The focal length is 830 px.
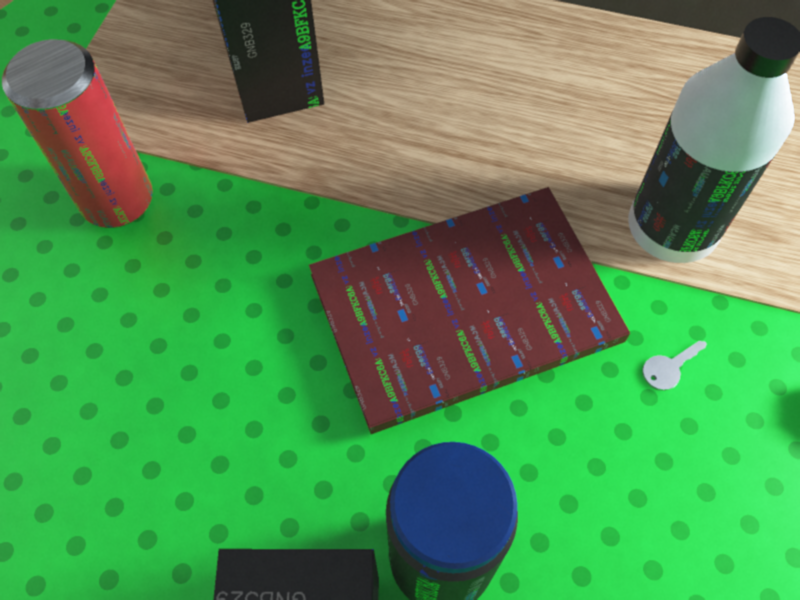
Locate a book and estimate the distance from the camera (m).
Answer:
(464,308), 0.536 m

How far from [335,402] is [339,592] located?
0.154 m

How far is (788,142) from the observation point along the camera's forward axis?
61.4 centimetres

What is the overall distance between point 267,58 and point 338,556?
0.346 meters

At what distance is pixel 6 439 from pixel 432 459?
0.976 ft

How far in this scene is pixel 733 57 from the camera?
0.446 meters

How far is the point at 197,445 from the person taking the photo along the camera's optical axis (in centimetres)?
51.3

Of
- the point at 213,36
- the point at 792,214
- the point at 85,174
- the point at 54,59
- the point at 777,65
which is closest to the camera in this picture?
the point at 777,65

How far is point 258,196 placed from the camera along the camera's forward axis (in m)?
0.598

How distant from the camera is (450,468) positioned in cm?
36.9

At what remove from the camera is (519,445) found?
51.2 cm

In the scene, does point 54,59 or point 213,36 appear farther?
point 213,36

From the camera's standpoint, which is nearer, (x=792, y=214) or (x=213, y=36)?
(x=792, y=214)

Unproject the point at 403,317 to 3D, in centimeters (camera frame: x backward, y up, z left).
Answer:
(-53.3, -1.1, -0.2)

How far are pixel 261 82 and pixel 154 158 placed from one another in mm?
100

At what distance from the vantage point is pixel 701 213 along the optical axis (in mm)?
513

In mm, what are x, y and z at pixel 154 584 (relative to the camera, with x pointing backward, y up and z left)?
(-475, -163, 141)

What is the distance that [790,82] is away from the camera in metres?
0.641

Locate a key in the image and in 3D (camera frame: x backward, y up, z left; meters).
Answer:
(668, 368), at (-0.531, -0.044, -0.172)
